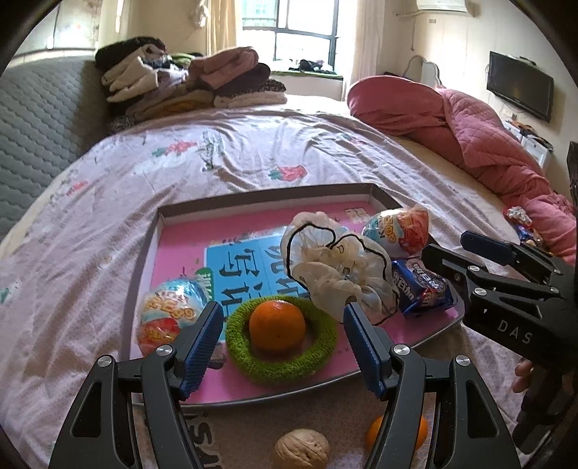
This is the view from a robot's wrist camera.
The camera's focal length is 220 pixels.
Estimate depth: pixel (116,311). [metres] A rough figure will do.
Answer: 0.16 m.
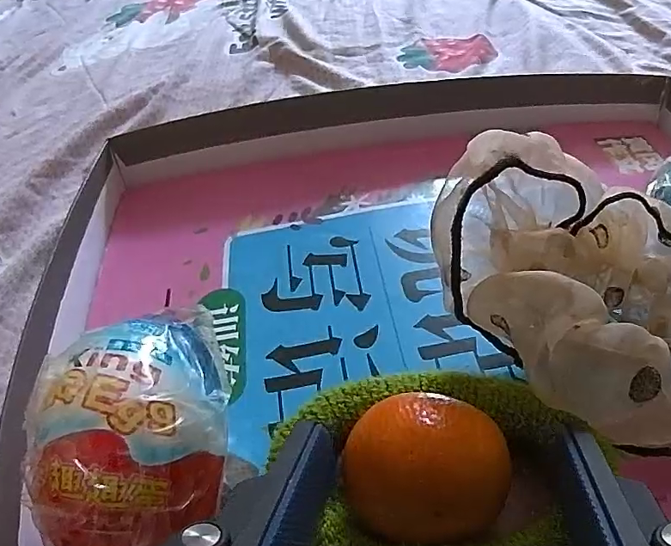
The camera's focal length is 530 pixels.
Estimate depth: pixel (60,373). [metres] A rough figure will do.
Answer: 0.11 m.
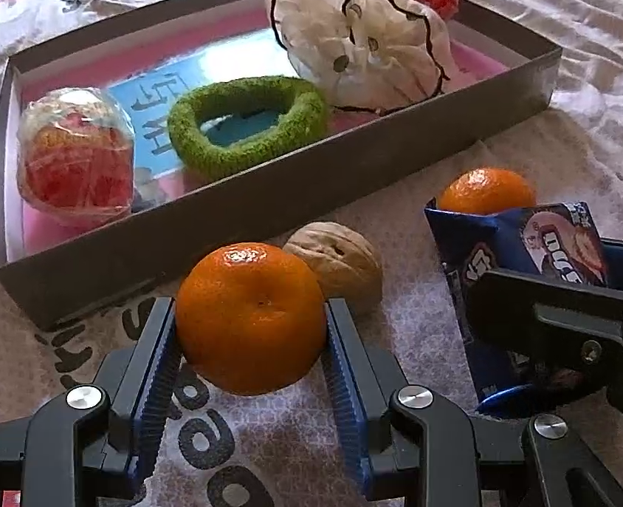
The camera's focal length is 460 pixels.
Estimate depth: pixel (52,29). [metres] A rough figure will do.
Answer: 0.33 m.
